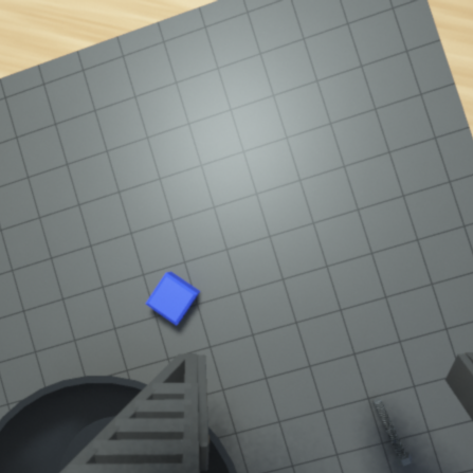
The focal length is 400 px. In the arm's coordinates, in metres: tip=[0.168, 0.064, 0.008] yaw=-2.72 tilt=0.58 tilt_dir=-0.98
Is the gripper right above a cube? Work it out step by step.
Cube: at (173, 297)
Going straight down, the gripper lands at: (283, 313)
Error right in the picture: about -0.052 m
Error up in the picture: about 0.009 m
Picture right, in the arm's axes = (cos(yaw), sin(yaw)) = (cos(-2.72), sin(-2.72)) = (-0.912, -0.409)
Picture up, in the arm's axes = (-sin(yaw), cos(yaw)) = (0.409, -0.912)
Move = error right * picture right + error up * picture up = -0.052 * (-0.912, -0.409) + 0.009 * (0.409, -0.912) = (0.051, 0.013) m
New position = tip + move = (0.168, 0.064) + (0.051, 0.013) = (0.219, 0.077) m
Distance to move = sqrt(0.051^2 + 0.013^2) = 0.053 m
Lined up (within 0.02 m)? 0.053 >= 0.02, so no
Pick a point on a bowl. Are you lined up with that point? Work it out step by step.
Bowl: at (62, 435)
Going straight down, the gripper lands at: (283, 313)
Error right in the picture: about -0.109 m
Error up in the picture: about -0.061 m
Picture right, in the arm's axes = (cos(yaw), sin(yaw)) = (cos(-2.72), sin(-2.72)) = (-0.912, -0.409)
Picture up, in the arm's axes = (-sin(yaw), cos(yaw)) = (0.409, -0.912)
Move = error right * picture right + error up * picture up = -0.109 * (-0.912, -0.409) + (-0.061) * (0.409, -0.912) = (0.074, 0.100) m
New position = tip + move = (0.168, 0.064) + (0.074, 0.100) = (0.242, 0.164) m
Distance to move = sqrt(0.074^2 + 0.100^2) = 0.124 m
Lined up (within 0.02 m)? 0.124 >= 0.02, so no
